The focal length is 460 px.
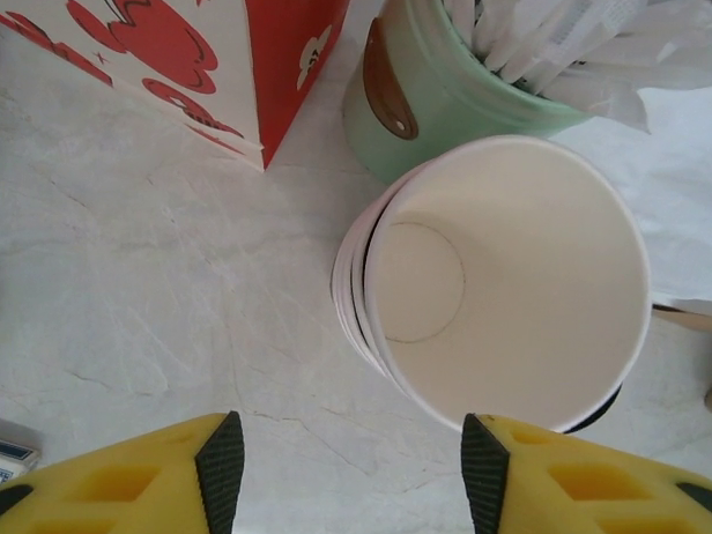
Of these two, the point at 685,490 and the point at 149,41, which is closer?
the point at 685,490

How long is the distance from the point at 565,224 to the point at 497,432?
10.8 cm

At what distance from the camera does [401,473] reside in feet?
0.987

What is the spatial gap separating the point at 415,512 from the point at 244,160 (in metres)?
0.257

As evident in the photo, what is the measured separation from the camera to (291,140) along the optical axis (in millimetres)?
294

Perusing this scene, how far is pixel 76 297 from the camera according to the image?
26.6cm

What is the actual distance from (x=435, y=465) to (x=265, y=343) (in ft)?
0.462

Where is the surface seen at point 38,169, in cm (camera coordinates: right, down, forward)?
(-18.8, -5.8, 26.4)

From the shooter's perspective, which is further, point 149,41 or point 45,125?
point 45,125

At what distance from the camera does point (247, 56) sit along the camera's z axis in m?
0.135

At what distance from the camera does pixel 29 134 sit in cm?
26.3

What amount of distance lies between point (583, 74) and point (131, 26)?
0.479ft

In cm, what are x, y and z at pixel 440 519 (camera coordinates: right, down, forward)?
(5.7, 17.0, 30.5)

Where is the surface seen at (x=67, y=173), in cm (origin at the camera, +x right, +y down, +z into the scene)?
(-17.3, -5.6, 26.7)

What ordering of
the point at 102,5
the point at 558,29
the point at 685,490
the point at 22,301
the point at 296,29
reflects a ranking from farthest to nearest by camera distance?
the point at 22,301
the point at 296,29
the point at 102,5
the point at 558,29
the point at 685,490

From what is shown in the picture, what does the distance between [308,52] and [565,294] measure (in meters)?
0.163

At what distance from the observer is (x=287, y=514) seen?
28.6 centimetres

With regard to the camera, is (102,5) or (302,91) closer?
(102,5)

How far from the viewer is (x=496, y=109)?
6.47 inches

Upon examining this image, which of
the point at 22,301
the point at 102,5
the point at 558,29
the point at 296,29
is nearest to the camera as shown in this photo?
the point at 558,29

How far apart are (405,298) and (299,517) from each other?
159mm

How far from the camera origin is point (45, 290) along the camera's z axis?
263 millimetres

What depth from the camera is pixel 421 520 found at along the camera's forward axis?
0.993 ft
